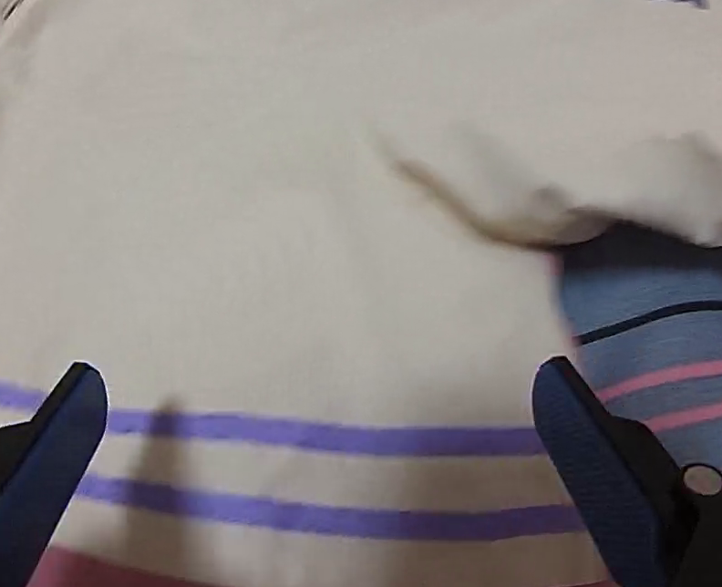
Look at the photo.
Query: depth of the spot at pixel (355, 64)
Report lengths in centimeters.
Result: Close to 18 cm.
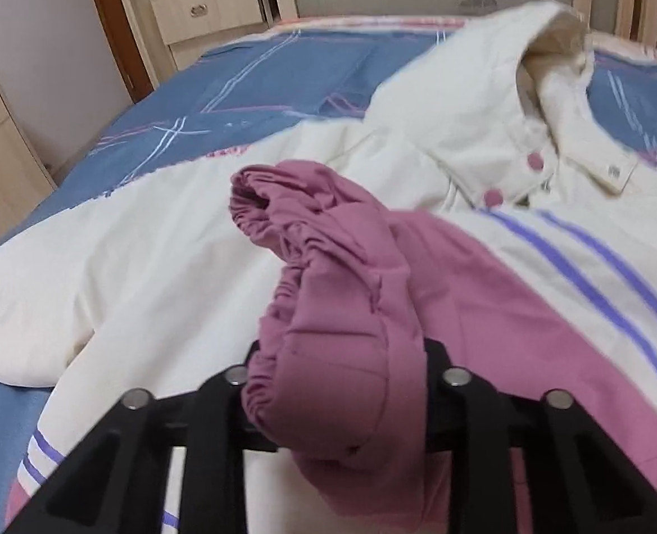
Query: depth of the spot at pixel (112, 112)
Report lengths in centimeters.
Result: Close to 172 cm.
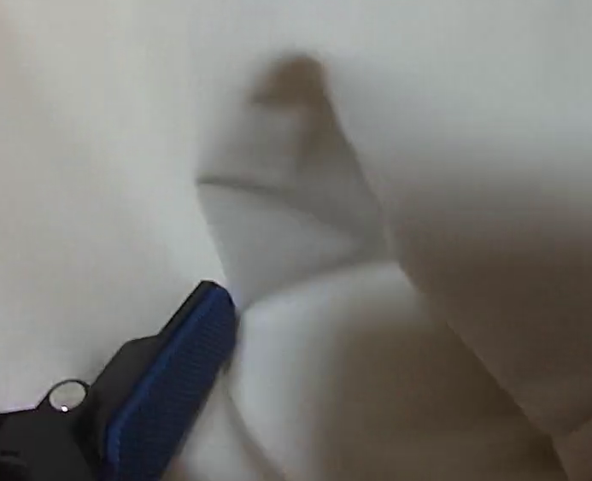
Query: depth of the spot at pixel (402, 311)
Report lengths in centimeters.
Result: Close to 11 cm.
